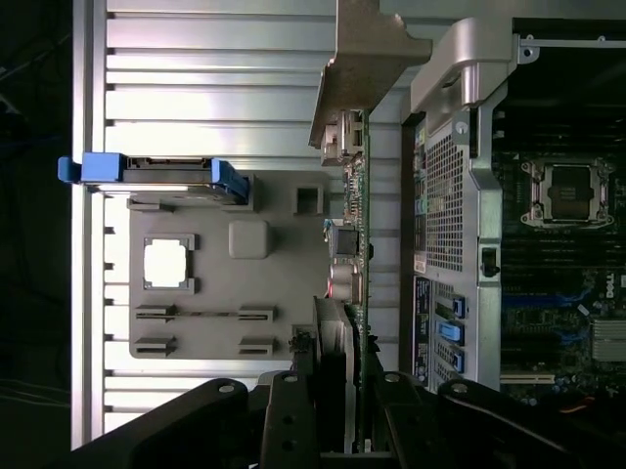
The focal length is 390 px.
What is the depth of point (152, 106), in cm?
42.8
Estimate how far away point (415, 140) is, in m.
0.409
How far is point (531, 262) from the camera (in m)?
0.410
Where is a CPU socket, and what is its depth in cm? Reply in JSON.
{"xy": [568, 188], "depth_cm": 40.9}
